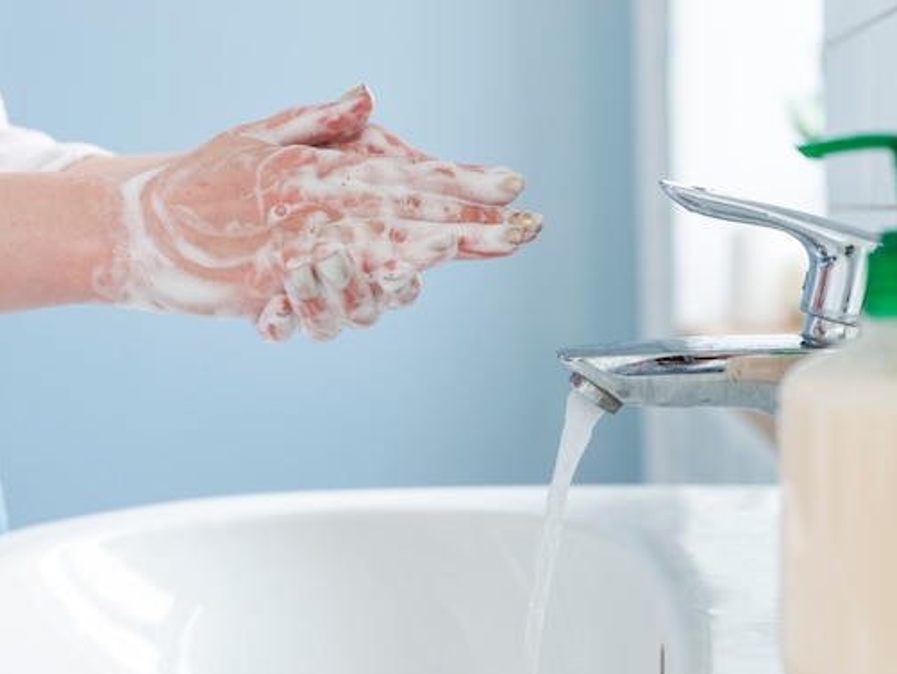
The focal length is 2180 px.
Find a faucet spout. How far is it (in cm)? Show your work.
Position in the image: (687, 370)
Endpoints: (570, 376), (821, 349)
Apparent size = sqrt((821 - 570)**2 + (376 - 349)**2) = 252 px
Real size ~ 10.1 cm
Depth = focal length * real size / apparent size = 2180 * 10.1 / 252 = 87.4 cm
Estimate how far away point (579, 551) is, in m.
1.04
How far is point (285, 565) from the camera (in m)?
1.10
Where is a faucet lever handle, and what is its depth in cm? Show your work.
Position in the image: (822, 256)
Endpoints: (663, 179), (862, 303)
Apparent size = sqrt((862 - 663)**2 + (303 - 179)**2) = 234 px
Real size ~ 9.1 cm
Depth = focal length * real size / apparent size = 2180 * 9.1 / 234 = 84.8 cm
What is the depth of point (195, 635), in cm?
106.7
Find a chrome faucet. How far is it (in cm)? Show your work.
Position in the image: (737, 353)
Endpoints: (601, 406), (876, 235)
Apparent size = sqrt((876 - 601)**2 + (406 - 235)**2) = 324 px
Real size ~ 12.9 cm
Depth = focal length * real size / apparent size = 2180 * 12.9 / 324 = 86.8 cm
